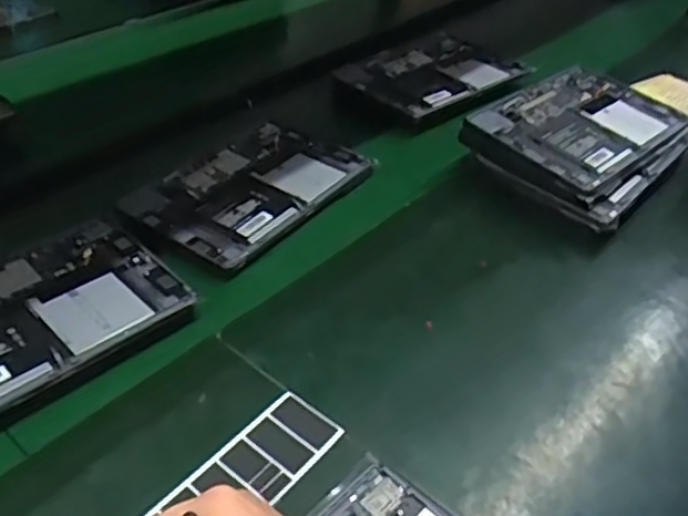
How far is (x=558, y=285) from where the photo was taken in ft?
2.252

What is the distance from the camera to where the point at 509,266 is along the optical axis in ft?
2.308

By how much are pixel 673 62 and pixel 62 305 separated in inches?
41.06

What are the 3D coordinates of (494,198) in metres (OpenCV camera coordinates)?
(0.161, -0.063, 0.753)

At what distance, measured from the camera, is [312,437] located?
1.725 feet

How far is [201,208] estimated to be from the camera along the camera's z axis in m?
0.725

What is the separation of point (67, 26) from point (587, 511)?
111.2 centimetres

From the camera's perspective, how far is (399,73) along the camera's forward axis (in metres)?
0.962

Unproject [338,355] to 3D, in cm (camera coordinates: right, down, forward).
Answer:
(-0.5, 8.2, 58.4)

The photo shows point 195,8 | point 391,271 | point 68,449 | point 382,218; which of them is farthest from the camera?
point 195,8

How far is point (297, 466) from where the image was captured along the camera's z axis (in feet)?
1.668

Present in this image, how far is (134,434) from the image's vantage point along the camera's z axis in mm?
504

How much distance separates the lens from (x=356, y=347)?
1.941ft

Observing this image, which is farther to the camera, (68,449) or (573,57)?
(573,57)

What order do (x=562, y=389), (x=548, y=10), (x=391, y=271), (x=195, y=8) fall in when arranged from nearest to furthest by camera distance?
1. (x=562, y=389)
2. (x=391, y=271)
3. (x=195, y=8)
4. (x=548, y=10)

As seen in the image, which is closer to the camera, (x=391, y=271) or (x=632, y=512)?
(x=632, y=512)

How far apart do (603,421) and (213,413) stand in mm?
311

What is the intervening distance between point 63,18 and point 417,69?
63.8 centimetres

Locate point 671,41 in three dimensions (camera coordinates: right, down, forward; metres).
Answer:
(0.543, -0.359, 1.171)

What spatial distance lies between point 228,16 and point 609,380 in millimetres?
944

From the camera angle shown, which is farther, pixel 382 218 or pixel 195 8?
pixel 195 8

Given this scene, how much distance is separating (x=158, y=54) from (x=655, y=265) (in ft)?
2.741

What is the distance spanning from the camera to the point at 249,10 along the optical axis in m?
1.288
